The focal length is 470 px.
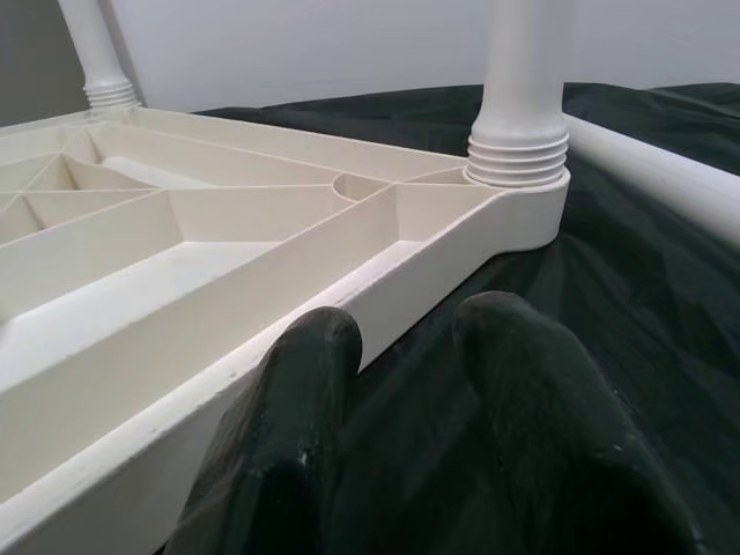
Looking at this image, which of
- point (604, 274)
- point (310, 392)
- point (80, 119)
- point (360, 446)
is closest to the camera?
point (310, 392)

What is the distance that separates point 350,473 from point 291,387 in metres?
0.084

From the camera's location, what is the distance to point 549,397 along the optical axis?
6.3cm

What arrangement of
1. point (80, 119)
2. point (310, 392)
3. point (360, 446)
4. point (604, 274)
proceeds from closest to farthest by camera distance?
1. point (310, 392)
2. point (360, 446)
3. point (604, 274)
4. point (80, 119)

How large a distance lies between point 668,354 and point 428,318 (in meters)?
0.086

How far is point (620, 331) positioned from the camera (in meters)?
0.175

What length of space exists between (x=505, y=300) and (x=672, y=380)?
10.3cm

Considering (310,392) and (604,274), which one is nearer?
(310,392)

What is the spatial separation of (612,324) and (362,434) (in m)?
0.105

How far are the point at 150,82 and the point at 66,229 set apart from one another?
1.291 ft

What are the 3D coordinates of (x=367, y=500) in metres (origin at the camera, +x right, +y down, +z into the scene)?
(-0.001, 0.064, 0.131)

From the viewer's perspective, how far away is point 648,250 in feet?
0.714

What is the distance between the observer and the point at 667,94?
50.0cm

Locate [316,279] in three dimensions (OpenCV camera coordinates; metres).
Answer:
(-0.022, 0.003, 0.193)

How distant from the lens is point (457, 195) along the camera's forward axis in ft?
0.701

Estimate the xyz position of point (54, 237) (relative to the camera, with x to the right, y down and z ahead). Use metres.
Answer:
(-0.146, -0.016, 0.217)

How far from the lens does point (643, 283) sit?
0.654ft

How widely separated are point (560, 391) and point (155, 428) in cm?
8.6

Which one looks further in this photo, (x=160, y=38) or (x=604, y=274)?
(x=160, y=38)

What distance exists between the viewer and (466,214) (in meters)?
0.196

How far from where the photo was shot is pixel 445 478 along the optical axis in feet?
0.436

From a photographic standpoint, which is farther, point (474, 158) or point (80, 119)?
point (80, 119)

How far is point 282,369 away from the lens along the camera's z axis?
7.0 centimetres
